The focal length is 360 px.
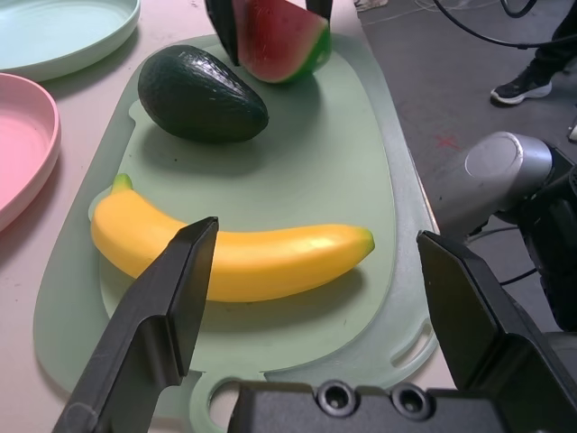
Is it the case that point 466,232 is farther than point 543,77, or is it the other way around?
point 543,77

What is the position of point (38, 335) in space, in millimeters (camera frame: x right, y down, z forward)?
(-129, 60, 182)

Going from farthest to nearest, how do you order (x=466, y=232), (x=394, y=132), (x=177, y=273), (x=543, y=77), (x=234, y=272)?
(x=543, y=77) → (x=466, y=232) → (x=394, y=132) → (x=234, y=272) → (x=177, y=273)

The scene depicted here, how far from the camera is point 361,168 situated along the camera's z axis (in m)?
0.233

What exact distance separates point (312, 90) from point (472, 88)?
1454 mm

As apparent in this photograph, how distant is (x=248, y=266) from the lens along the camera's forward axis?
155 mm

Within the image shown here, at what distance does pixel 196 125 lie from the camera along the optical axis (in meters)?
0.226

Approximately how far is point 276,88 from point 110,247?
185 mm

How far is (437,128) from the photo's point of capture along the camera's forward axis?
1.348 m

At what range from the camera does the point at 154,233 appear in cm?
17.2

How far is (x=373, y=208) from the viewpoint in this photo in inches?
8.27

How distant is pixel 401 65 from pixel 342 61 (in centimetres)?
149.9

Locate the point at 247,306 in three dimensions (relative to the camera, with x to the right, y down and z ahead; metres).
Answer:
(-0.020, 0.044, 0.179)

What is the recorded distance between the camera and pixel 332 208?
21.6 centimetres

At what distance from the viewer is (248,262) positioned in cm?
15.5

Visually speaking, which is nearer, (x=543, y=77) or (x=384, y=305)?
(x=384, y=305)

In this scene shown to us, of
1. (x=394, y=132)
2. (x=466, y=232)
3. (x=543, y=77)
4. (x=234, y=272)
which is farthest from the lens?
(x=543, y=77)

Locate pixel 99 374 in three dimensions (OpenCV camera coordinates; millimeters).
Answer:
(-35, 29, 65)

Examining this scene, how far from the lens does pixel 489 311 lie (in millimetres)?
82

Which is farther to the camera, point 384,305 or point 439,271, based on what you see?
point 384,305

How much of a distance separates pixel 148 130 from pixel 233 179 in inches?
3.34

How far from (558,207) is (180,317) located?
1.347ft

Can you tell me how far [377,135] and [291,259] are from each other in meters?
0.134
